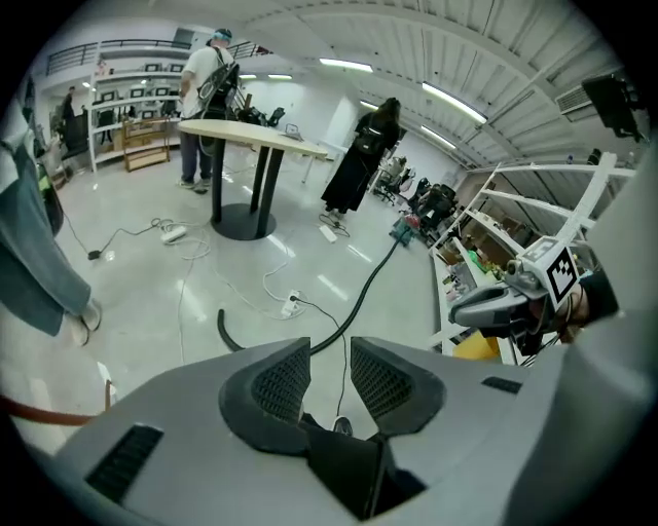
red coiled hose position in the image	No red coiled hose in view
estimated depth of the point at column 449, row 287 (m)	1.50
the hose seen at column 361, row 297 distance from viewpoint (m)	1.17
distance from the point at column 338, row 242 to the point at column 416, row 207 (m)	2.45
